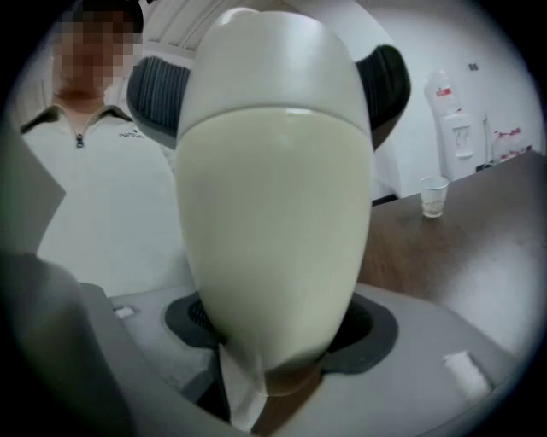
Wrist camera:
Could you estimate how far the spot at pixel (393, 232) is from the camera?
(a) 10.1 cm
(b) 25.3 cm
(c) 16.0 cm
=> (b)
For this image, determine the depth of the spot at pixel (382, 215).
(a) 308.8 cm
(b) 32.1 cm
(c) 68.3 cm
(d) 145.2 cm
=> (b)
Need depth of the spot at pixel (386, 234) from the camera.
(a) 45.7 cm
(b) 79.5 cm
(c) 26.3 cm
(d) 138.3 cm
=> (c)
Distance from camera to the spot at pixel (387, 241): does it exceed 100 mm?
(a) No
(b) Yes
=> (b)
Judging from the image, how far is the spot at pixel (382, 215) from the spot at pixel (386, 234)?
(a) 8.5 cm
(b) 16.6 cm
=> (a)
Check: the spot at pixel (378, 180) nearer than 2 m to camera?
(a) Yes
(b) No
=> (a)
